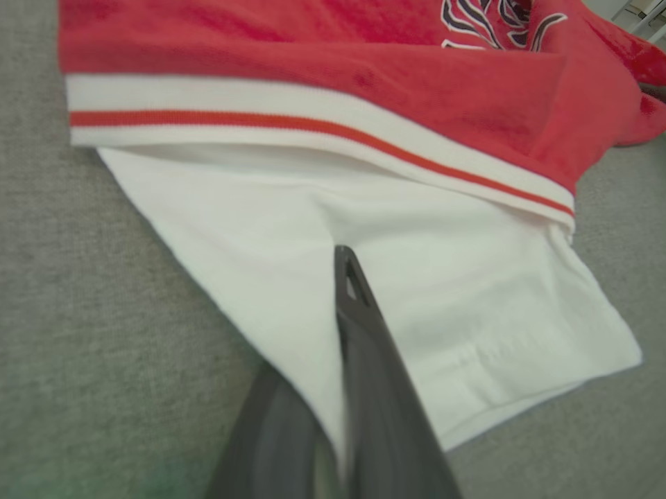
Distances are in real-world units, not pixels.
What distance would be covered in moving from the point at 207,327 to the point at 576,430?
0.115 m

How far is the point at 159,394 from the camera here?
66mm

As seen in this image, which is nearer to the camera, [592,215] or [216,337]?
[216,337]

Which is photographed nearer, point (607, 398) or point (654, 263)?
point (607, 398)

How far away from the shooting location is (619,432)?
0.114 meters

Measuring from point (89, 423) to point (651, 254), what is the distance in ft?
0.700

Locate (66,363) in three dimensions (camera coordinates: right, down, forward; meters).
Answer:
(-0.051, 0.022, 0.061)

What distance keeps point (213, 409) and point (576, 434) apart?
11.0 centimetres

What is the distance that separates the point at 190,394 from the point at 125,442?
0.014 metres

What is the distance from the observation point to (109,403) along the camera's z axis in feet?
0.205

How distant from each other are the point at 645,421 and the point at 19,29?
0.233 meters

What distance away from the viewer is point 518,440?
9.7 centimetres

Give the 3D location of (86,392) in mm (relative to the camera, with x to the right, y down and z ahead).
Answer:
(-47, 27, 61)

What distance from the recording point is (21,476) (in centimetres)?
5.4

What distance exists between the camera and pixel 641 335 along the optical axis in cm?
13.2

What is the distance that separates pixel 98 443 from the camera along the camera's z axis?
0.197 ft

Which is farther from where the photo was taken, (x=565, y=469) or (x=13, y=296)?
(x=565, y=469)

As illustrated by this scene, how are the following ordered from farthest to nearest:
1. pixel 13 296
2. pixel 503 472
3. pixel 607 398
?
pixel 607 398 > pixel 503 472 > pixel 13 296

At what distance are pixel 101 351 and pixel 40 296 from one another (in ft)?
0.054

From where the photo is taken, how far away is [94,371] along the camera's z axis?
0.063m

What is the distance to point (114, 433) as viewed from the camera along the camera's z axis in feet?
0.201

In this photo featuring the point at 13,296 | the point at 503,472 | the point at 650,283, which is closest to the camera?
the point at 13,296

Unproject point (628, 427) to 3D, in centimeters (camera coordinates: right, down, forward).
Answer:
(10.2, 6.1, 11.7)
